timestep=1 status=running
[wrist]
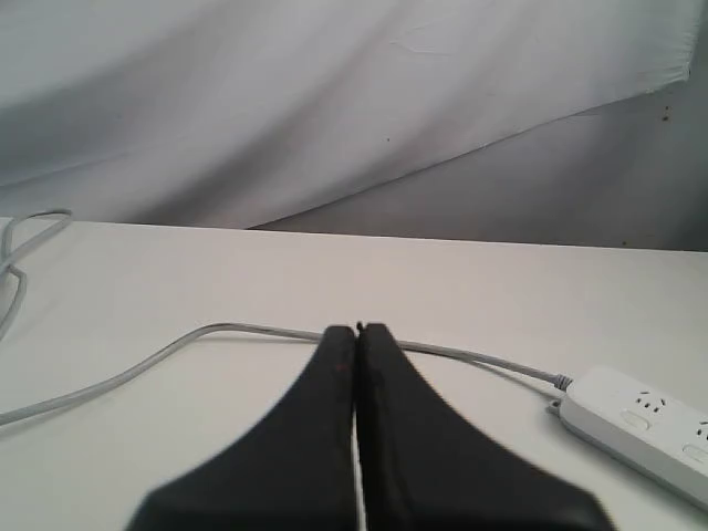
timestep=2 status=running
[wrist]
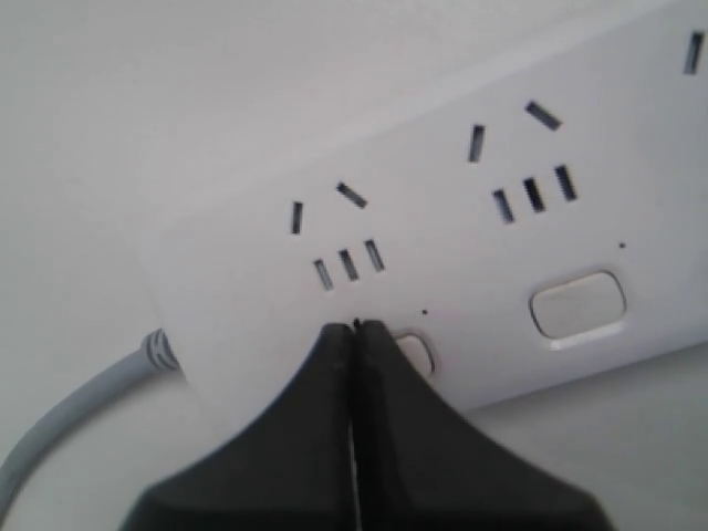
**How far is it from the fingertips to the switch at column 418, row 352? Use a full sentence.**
The switch at column 418, row 352 sits 0.015 m from the gripper's fingertips.

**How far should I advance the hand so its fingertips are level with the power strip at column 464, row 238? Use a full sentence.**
The forward offset of the power strip at column 464, row 238 from the gripper's fingertips along the approach axis is 0.013 m.

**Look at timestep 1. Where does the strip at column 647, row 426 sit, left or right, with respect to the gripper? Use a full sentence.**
With respect to the fingers, the strip at column 647, row 426 is located on the right.

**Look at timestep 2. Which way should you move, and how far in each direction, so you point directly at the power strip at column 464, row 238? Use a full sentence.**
Centering the claw on the power strip at column 464, row 238 means moving it 0.023 m to the right and 0.030 m up.

